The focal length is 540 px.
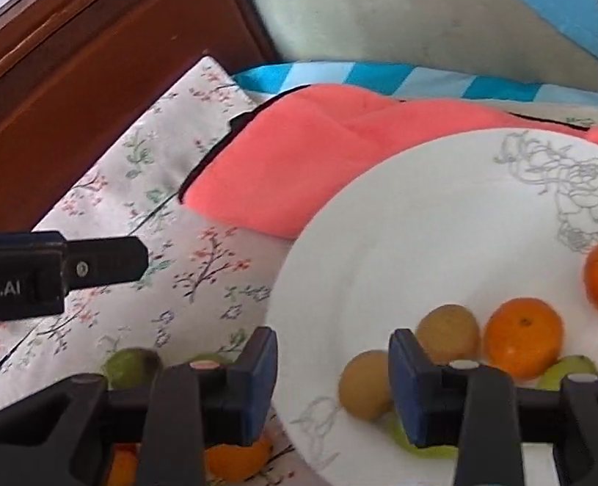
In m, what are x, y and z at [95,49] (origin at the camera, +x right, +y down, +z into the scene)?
(-0.166, -0.153, 0.399)

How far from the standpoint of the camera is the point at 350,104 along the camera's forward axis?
36.4 cm

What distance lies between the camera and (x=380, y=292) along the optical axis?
0.265 m

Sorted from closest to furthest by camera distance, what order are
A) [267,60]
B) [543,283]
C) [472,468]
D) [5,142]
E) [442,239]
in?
[472,468] < [543,283] < [442,239] < [5,142] < [267,60]

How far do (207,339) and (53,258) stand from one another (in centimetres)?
15.1

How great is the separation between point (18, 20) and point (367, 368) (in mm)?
332

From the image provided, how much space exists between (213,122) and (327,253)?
218 mm

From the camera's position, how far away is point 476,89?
1.213 feet

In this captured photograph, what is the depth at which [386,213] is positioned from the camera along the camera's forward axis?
0.944 feet

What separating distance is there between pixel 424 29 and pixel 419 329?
0.265 m

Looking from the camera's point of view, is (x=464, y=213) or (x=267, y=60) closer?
(x=464, y=213)

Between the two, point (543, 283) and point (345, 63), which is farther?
point (345, 63)

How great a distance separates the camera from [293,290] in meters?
0.276

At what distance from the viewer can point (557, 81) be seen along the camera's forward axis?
344 mm

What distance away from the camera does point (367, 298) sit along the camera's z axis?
0.869 feet

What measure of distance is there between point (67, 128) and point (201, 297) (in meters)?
0.194

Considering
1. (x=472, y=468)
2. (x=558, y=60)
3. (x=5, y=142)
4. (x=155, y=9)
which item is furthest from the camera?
(x=155, y=9)

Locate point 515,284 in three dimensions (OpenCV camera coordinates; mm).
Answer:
(99, 20, 238)

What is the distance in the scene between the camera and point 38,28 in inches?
13.68

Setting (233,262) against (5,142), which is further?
(5,142)

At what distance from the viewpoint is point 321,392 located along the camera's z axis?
23.7 centimetres

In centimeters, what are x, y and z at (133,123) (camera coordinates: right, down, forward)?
(-14.2, -10.0, 44.4)

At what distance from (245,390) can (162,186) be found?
34.0 centimetres
